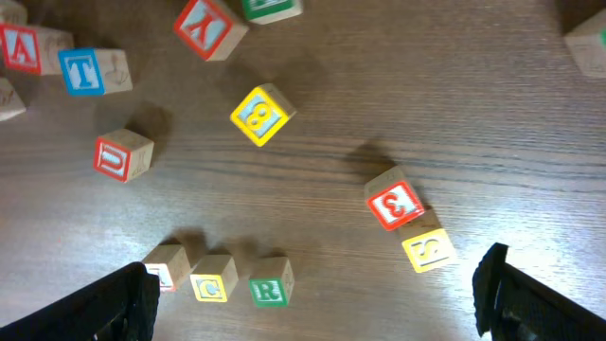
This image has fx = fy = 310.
A card covers exactly one half of the image, left or right. Which half must it be if the block at 209,27 is showing? right
Suppose the image is cut down the middle and the two halves trade places. Would the block at 209,27 then sit in the left-hand half? no
